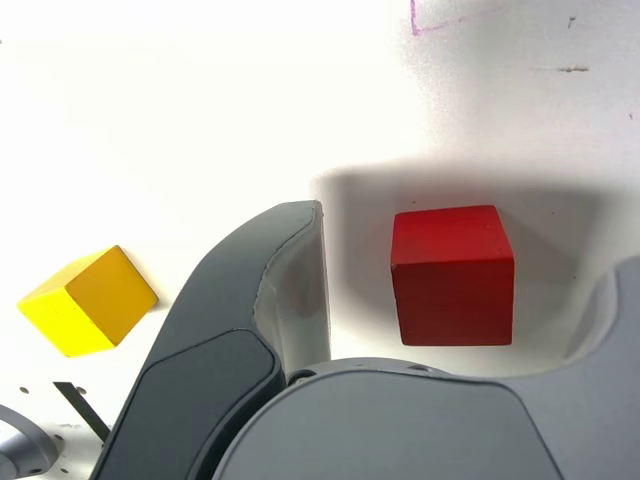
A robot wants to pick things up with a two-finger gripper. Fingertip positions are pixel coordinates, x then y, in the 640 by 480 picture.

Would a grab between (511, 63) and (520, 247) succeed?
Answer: No

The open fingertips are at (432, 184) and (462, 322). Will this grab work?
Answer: Yes

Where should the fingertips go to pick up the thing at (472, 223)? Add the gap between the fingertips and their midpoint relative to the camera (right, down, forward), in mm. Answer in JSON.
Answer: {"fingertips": [[372, 264], [530, 256]], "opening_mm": 63, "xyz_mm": [54, 8, 162]}

